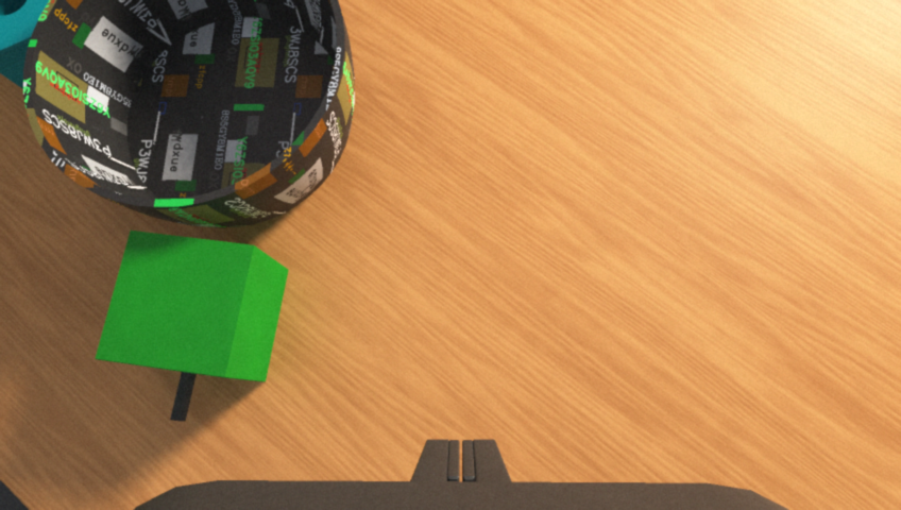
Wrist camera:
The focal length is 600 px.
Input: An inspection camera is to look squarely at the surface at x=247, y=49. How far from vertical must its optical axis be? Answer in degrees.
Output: Approximately 0°.
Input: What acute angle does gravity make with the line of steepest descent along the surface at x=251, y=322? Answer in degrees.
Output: Approximately 0°.
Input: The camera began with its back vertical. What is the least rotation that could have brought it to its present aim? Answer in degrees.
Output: Approximately 76°.
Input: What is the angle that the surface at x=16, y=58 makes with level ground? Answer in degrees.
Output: Approximately 90°.
